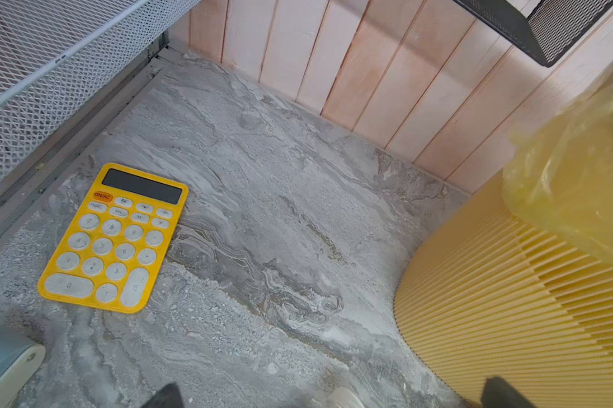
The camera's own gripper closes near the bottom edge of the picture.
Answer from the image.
Still short of the yellow calculator after the jaws advance 300 mm straight ahead?
no
How far must I translate sideways so my jaws align with the yellow calculator? Answer in mm. Answer in a sentence.
To line the gripper up with the yellow calculator, it needs to move 210 mm to the left.
